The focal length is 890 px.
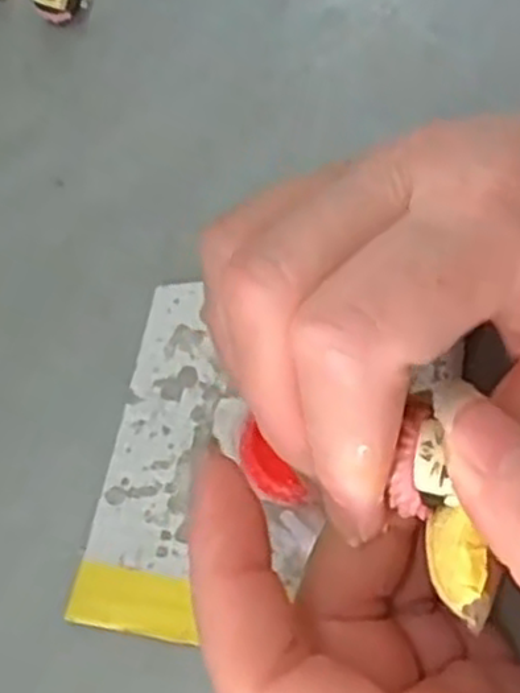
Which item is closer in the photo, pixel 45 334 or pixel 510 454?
pixel 510 454

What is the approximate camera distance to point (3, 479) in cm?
25.0

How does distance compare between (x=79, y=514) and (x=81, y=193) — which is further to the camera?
(x=81, y=193)

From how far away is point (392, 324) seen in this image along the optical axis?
0.479 feet

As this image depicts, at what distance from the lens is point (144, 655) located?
22.6 centimetres

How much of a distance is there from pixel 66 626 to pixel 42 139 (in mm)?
146

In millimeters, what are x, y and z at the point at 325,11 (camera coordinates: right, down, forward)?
(22, -110, 289)

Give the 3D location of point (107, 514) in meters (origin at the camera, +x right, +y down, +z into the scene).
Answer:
(-0.038, 0.043, 0.241)

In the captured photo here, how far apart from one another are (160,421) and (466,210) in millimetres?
121

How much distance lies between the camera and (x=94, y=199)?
277mm

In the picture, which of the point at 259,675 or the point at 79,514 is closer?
the point at 259,675

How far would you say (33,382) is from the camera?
0.846 feet

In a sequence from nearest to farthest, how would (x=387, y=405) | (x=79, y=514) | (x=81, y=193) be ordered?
(x=387, y=405), (x=79, y=514), (x=81, y=193)

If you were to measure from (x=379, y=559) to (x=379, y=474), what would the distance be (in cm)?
3.0

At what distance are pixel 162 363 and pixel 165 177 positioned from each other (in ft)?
0.199

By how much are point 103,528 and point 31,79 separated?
14.9 cm

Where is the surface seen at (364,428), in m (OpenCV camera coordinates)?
(0.018, 0.014, 0.154)

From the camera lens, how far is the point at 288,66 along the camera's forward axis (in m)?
0.284

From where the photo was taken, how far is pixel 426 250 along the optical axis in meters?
0.151

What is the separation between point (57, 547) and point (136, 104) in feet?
0.450

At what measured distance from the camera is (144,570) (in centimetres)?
23.3

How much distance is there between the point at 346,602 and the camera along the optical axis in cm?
17.8

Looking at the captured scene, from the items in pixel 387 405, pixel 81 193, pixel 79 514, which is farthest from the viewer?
pixel 81 193
